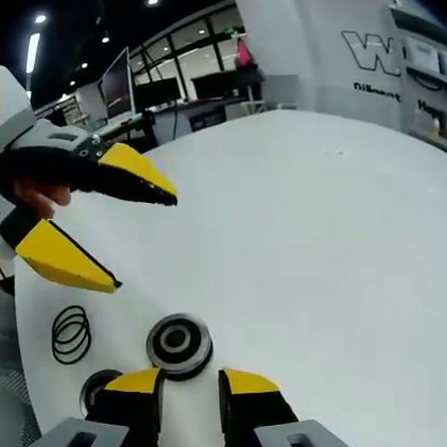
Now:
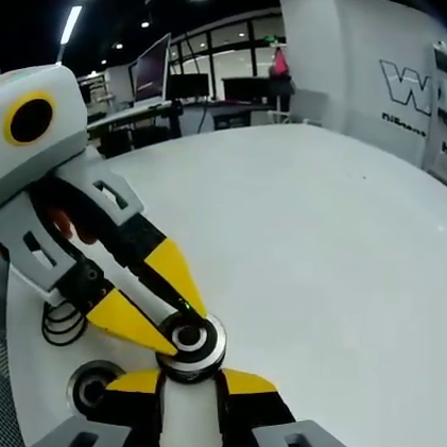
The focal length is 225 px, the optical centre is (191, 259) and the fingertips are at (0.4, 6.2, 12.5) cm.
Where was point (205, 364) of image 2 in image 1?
[192, 363]
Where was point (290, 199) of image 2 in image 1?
[267, 188]
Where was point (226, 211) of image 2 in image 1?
[205, 212]
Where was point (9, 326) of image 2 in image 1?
[22, 353]
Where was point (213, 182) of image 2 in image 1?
[191, 185]
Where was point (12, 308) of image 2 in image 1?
[23, 336]
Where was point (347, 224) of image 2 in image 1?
[327, 203]
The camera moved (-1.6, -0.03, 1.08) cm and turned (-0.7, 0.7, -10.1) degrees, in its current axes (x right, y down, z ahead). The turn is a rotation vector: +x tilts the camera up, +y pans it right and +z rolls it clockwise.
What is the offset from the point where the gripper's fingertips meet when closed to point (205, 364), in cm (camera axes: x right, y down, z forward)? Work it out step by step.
Match in image 1: (192, 363)
Lens distortion: too large to triangulate
Depth by eye ≈ 10.9 cm
Right of the camera ≈ 0.7 cm
Down from the camera ≈ 5.5 cm
Offset = (right, down, depth) - fingertips = (0.7, 5.5, 10.9) - (0.4, 6.2, 12.5) = (0.3, -0.7, -1.6) cm
Between the fingers? yes
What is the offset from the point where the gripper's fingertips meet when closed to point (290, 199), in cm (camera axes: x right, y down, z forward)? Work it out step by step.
Match in image 1: (267, 188)
Lens distortion: too large to triangulate
Depth by eye ≈ 26.5 cm
Right of the camera ≈ 12.8 cm
Down from the camera ≈ -7.9 cm
Offset = (right, down, depth) - fingertips = (12.8, -7.9, 26.5) - (0.4, 6.2, 12.5) = (12.4, -14.1, 14.0) cm
Between the fingers? no
